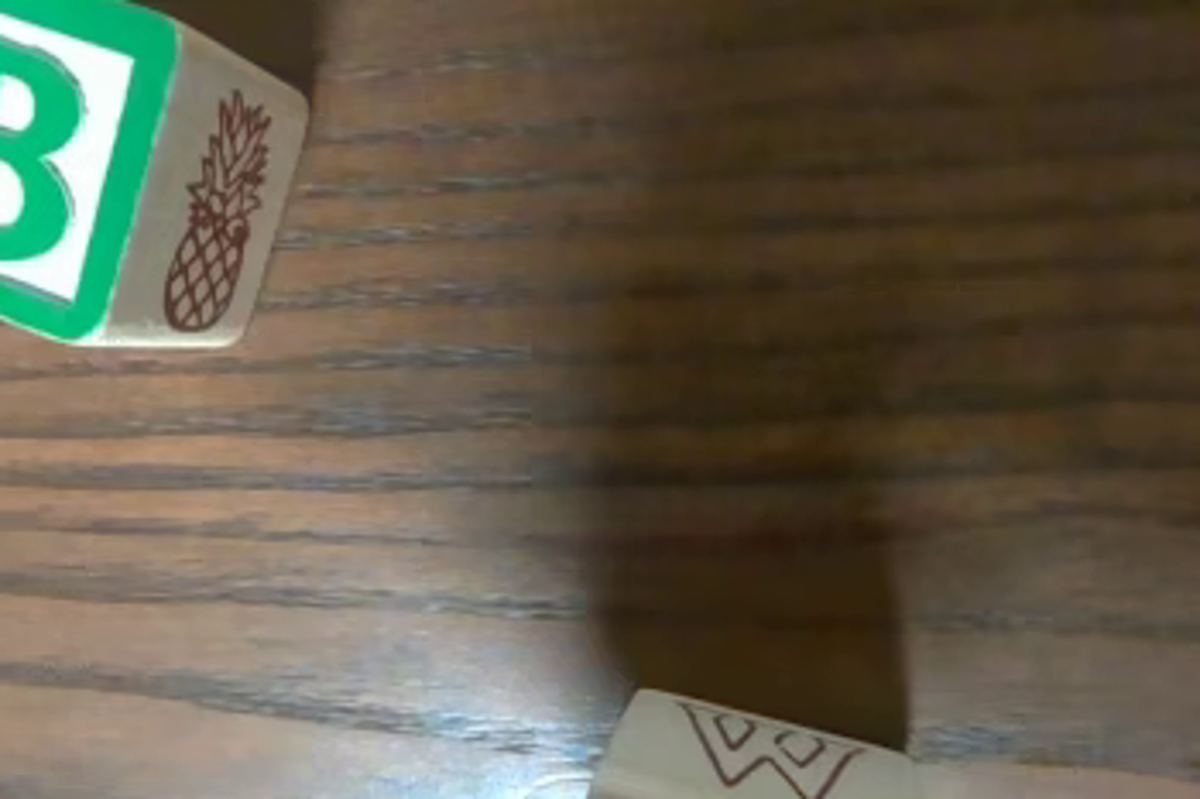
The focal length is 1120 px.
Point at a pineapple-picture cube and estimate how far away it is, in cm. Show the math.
Location: (77, 142)
Edges: (14, 323), (114, 2)
Apparent span = sqrt((114 - 14)^2 + (323 - 2)^2) = 336 px
True span: about 3.0 cm
Depth = focal length * true span / apparent span = 1120 * 3.0 / 336 = 10.0 cm
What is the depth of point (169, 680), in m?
0.138
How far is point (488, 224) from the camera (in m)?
0.123
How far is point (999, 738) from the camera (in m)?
0.119
